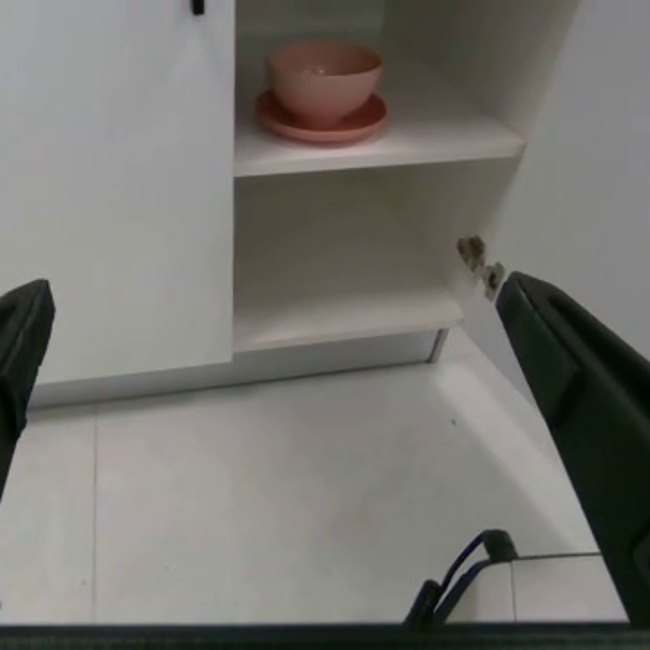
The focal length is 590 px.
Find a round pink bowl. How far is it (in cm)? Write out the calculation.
Location: (345, 78)
Opposite edges: (271, 83), (376, 83)
Size in the image = 376 - 271 = 105 px
Actual size: about 12.8 cm
Depth = focal length * actual size / size in the image = 590 * 12.8 / 105 = 71.9 cm
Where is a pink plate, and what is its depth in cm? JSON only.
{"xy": [362, 123], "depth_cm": 73.5}
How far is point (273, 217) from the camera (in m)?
1.07
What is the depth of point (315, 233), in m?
1.05
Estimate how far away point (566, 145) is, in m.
0.68
